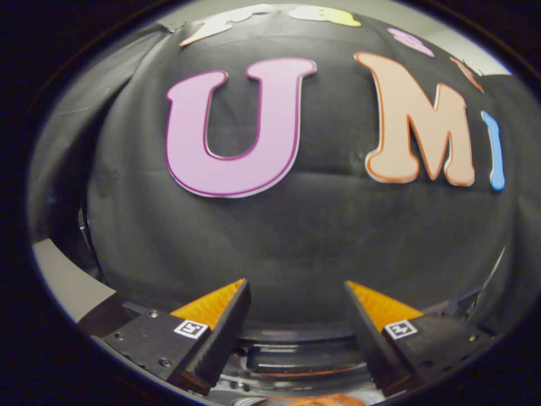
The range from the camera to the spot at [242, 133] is 29 centimeters.
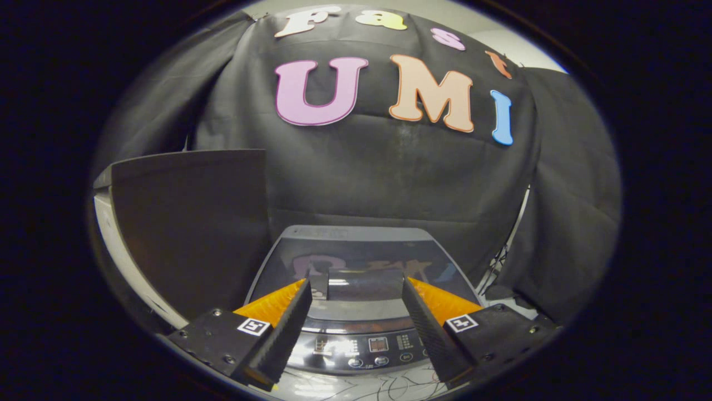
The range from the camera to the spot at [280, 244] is 35 centimeters.
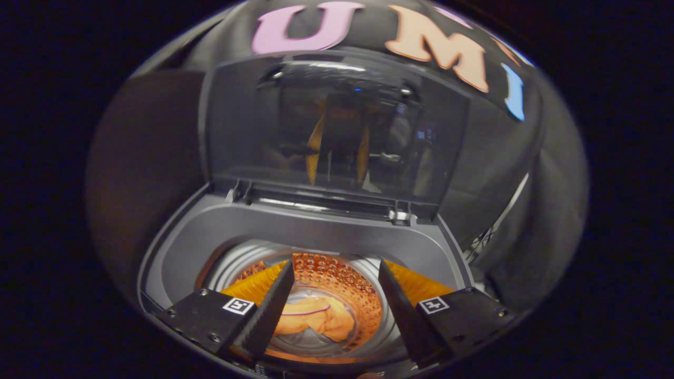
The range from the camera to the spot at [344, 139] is 19 centimeters.
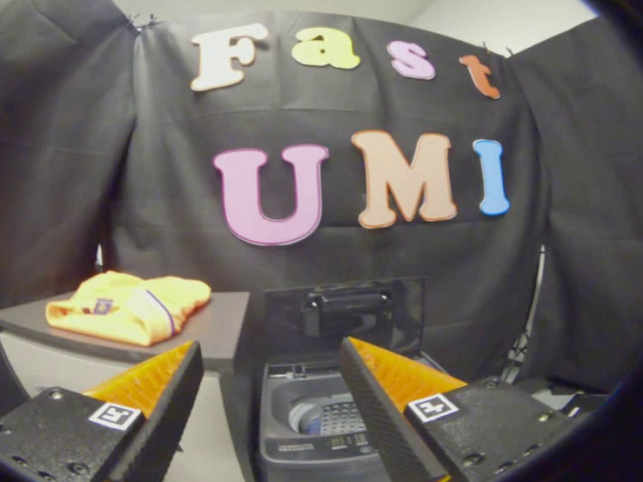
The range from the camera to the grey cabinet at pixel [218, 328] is 32 centimeters.
